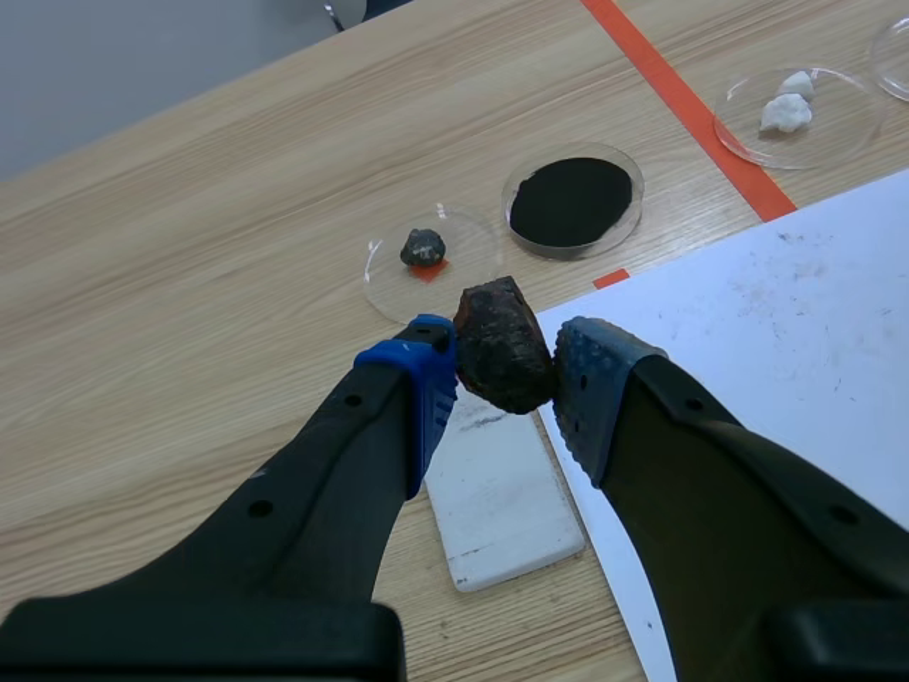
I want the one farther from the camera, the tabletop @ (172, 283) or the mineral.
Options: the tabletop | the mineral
the tabletop
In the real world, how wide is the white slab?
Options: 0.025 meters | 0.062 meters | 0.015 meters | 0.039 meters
0.062 meters
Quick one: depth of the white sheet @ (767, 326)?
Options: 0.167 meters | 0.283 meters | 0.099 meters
0.283 meters
